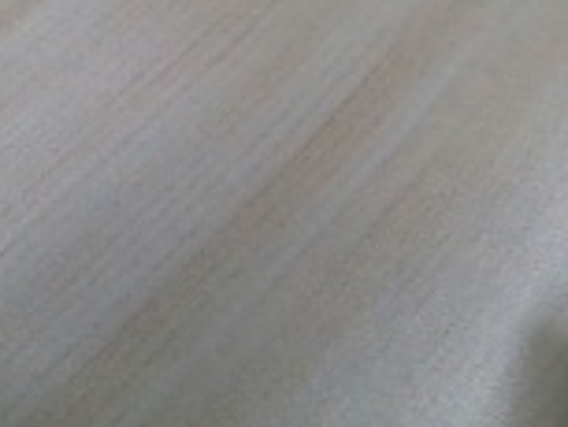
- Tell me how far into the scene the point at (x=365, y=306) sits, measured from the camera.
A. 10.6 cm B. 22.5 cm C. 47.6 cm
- A
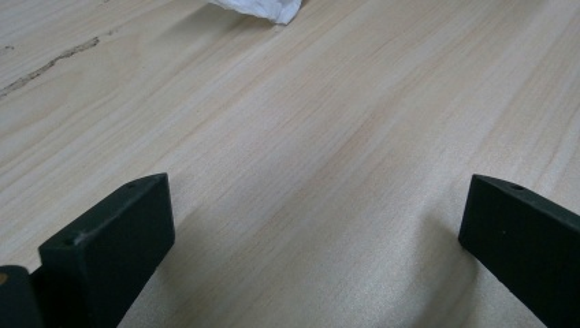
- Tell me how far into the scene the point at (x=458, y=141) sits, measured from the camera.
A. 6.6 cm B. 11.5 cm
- B
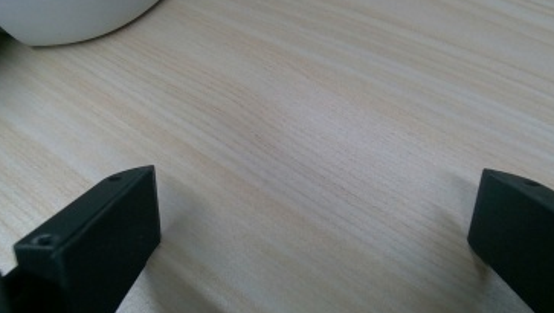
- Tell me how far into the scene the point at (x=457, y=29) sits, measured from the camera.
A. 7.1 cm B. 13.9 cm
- B
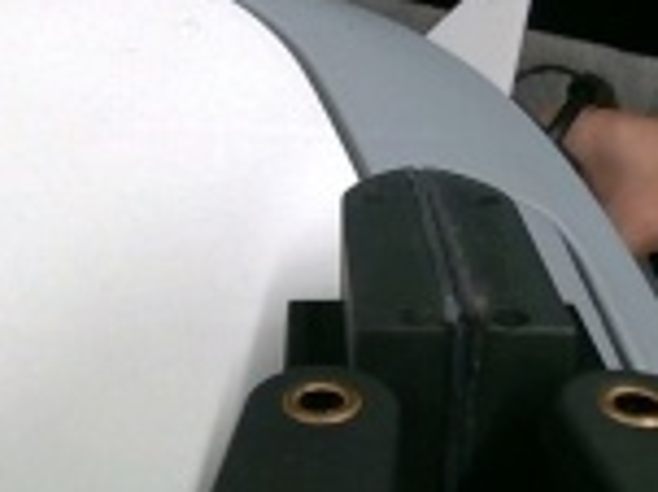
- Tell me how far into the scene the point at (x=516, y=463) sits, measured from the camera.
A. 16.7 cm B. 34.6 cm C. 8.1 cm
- C
